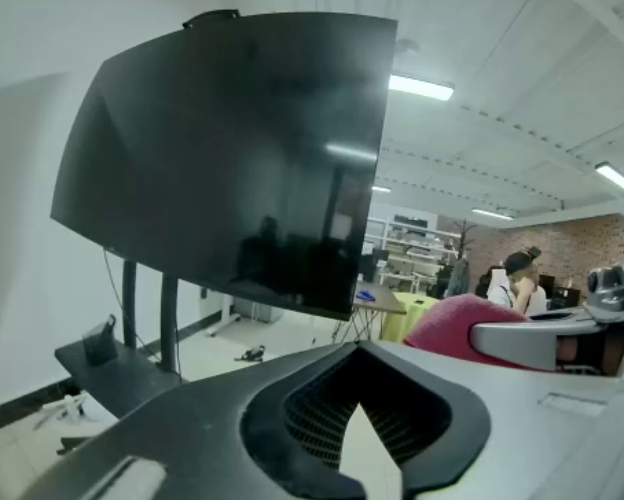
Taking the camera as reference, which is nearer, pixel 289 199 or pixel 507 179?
pixel 289 199

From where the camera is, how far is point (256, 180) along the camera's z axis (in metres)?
0.38

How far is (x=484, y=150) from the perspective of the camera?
215.2cm

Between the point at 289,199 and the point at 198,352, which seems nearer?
the point at 289,199

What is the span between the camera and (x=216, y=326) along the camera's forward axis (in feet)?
7.08

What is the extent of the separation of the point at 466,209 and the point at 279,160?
5114 mm

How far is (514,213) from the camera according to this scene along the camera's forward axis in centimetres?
341.5

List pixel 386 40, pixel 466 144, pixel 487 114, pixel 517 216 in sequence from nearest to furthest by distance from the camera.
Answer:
pixel 386 40 → pixel 487 114 → pixel 466 144 → pixel 517 216

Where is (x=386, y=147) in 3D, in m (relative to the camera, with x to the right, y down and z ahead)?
(1.252, -1.766, 3.142)

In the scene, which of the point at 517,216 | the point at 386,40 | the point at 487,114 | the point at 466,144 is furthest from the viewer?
the point at 517,216

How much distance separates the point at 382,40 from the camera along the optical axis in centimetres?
31.6

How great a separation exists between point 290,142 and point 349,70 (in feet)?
0.66

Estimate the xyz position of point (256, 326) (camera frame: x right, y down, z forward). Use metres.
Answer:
(-0.658, 0.888, 2.394)

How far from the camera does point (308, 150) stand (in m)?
0.35

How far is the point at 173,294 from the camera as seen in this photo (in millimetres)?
617

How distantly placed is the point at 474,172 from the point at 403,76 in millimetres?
2772

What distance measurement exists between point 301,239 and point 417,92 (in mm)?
1828

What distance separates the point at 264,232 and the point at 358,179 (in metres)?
0.19

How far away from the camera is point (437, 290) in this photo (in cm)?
355.6

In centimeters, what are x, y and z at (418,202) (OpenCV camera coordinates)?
(236.3, -104.9, 415.1)

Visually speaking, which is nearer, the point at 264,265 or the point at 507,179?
the point at 264,265

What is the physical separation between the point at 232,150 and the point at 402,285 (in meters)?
4.58

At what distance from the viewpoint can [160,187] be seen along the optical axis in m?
0.42
